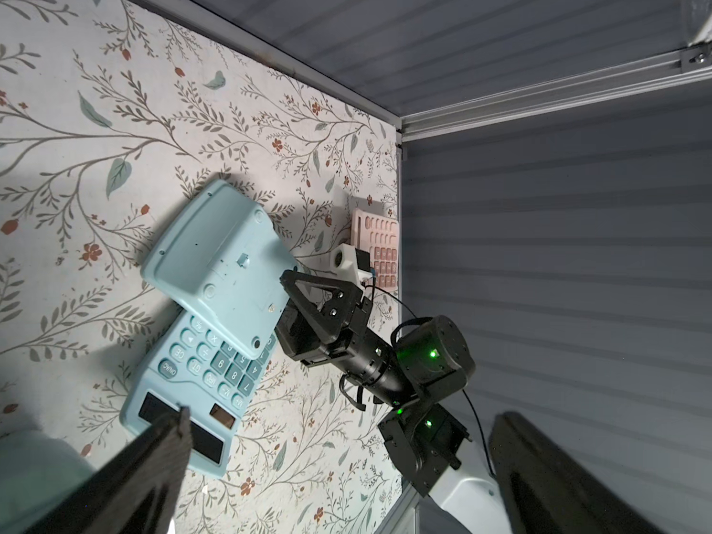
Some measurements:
The left-right offset of the pink calculator with respect to the end effector is 7 cm to the right.
In the gripper's forward direction, the gap from the tips to the pink calculator measures 42 cm.
